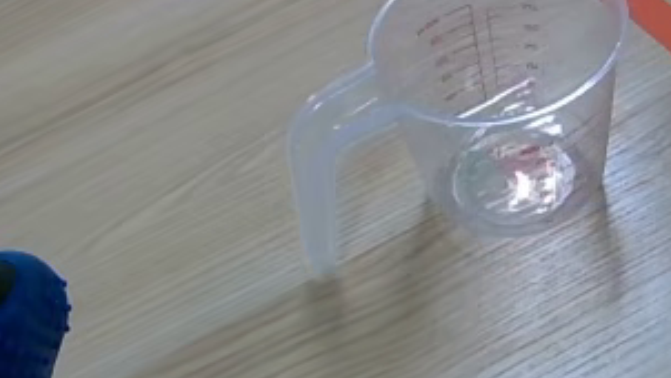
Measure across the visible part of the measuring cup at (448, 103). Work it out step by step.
Physical span ≈ 11.6 cm
Edge pixels: (290, 136), (614, 69)
Span in the image = √((614 − 290)² + (136 − 69)²) = 331 px
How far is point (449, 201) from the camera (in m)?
0.353
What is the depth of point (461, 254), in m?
0.363
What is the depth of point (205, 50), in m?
0.481
